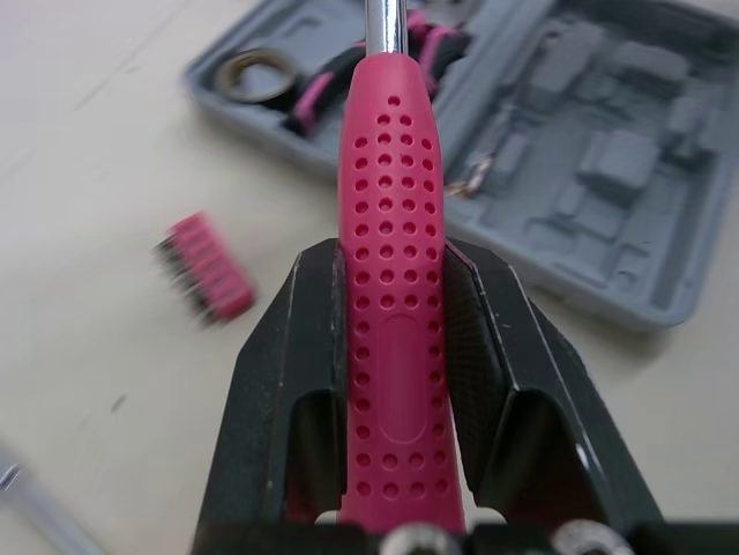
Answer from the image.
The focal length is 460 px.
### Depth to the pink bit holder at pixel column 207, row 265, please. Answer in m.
0.198 meters.

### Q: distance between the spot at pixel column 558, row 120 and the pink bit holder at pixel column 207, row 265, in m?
0.179 meters.

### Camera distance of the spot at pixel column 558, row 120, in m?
0.220 meters.

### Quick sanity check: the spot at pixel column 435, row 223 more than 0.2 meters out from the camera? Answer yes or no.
No.

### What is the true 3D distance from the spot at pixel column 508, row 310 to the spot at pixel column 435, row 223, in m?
0.029 meters.

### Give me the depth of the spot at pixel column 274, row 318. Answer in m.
0.068 meters.

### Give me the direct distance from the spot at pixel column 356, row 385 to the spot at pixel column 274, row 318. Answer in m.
0.022 meters.

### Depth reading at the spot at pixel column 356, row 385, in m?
0.081 meters.

